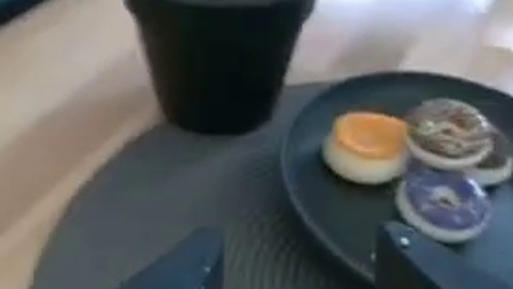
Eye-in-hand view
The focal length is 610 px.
1. To widen the gap between the mini bluish donut at column 443, row 202 and the orange-iced mini donut at column 364, row 150, which way in the picture should the mini bluish donut at column 443, row 202 be slid, right or left? Format: JSON
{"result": "right"}
2. If I nudge the mini bluish donut at column 443, row 202 away from the orange-iced mini donut at column 364, row 150, which way does it travel in the photo, left or right? Format: JSON
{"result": "right"}
